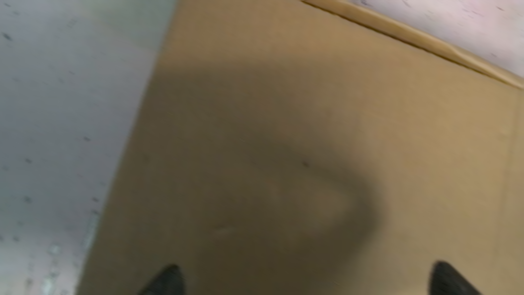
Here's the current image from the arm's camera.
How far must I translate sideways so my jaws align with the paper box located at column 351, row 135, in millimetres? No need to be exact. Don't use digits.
right nineteen millimetres
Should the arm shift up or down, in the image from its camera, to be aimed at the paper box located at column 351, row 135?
up
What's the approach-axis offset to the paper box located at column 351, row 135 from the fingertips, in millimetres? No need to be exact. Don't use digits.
thirty-seven millimetres
